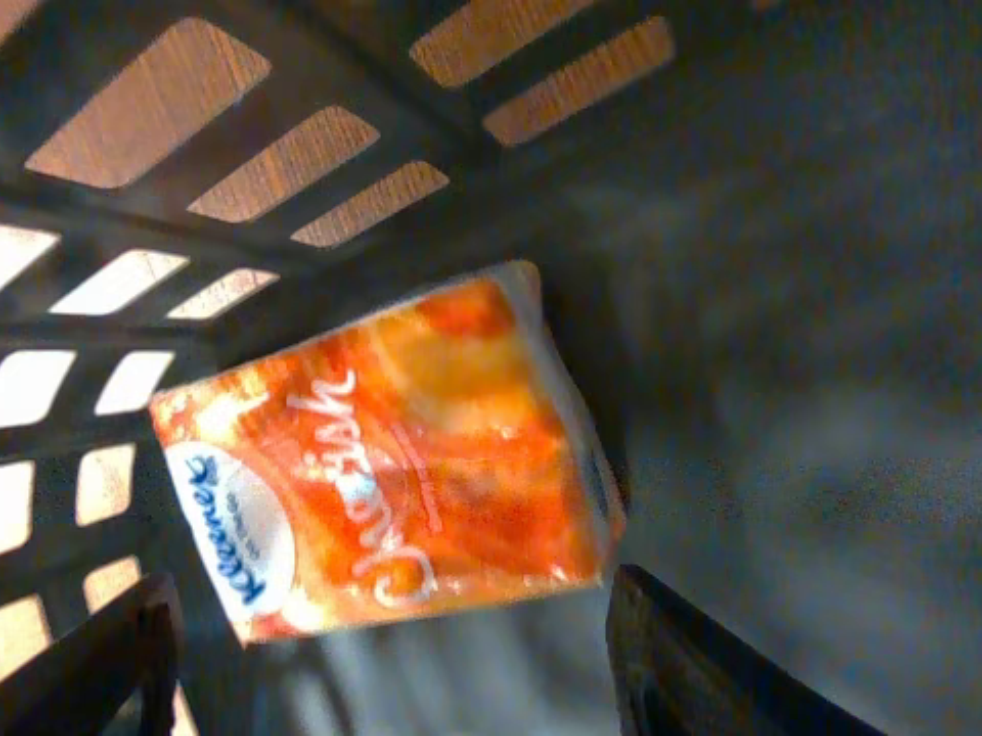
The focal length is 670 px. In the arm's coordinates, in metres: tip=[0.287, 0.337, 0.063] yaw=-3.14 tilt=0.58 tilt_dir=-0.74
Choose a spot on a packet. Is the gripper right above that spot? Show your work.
Packet: at (393, 483)
Where the gripper would land: (429, 570)
Gap right in the image ≈ -0.006 m
Gap up in the image ≈ 0.014 m
Image right, in the arm's axes = (cos(yaw), sin(yaw)) = (cos(-3.14), sin(-3.14)) = (-1.000, -0.002)
Image up, in the arm's axes = (-sin(yaw), cos(yaw)) = (0.002, -1.000)
Move = gap right * image right + gap up * image up = -0.006 * (-1.000, -0.002) + 0.014 * (0.002, -1.000) = (0.006, -0.014) m
Target = tip + move = (0.287, 0.337) + (0.006, -0.014) = (0.293, 0.323) m
Distance to move = sqrt(0.006^2 + (-0.014)^2) = 0.015 m
Lined up (within 0.02 m)? 0.015 < 0.02, so yes
